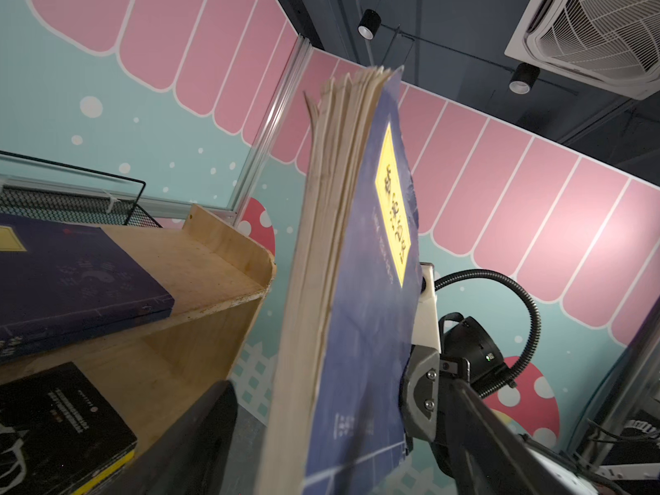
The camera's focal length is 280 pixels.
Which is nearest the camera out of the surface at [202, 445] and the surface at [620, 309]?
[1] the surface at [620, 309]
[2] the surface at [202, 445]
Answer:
[2]
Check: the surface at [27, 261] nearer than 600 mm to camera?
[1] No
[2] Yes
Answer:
[2]
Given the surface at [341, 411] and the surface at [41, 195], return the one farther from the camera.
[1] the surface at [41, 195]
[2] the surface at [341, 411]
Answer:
[1]
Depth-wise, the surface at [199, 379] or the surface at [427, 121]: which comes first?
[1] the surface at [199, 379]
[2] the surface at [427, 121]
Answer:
[1]
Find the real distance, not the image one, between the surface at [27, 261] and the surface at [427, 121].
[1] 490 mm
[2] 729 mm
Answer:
[2]
